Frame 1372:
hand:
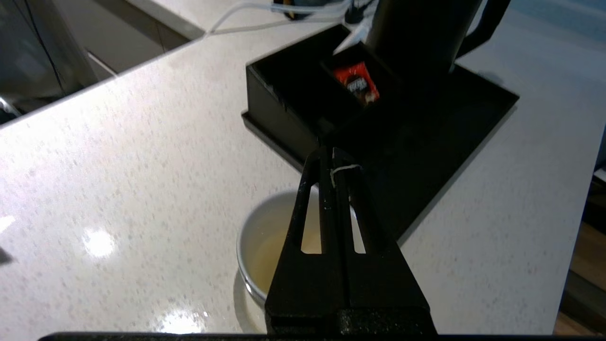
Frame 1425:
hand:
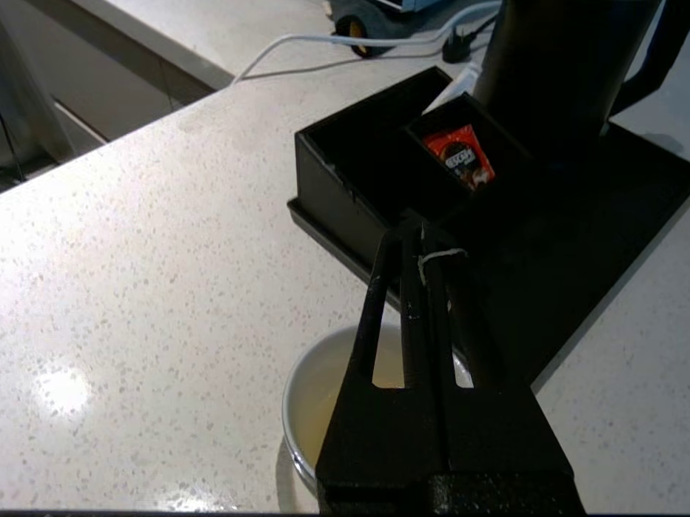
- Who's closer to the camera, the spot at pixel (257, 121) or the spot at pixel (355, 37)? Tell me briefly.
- The spot at pixel (257, 121), by the look of it.
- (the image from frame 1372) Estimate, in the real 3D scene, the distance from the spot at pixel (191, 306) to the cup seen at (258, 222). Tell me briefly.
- ~11.3 cm
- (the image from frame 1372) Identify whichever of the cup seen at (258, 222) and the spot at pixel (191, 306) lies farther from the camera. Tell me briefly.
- The spot at pixel (191, 306), it's more distant.
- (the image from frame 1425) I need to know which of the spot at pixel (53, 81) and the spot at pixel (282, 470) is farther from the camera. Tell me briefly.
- The spot at pixel (53, 81), it's more distant.
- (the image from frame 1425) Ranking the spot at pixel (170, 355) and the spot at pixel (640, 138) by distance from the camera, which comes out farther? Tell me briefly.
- The spot at pixel (640, 138) is the farther one.
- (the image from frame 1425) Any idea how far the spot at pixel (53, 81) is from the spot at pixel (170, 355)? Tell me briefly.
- Just about 109.6 cm.
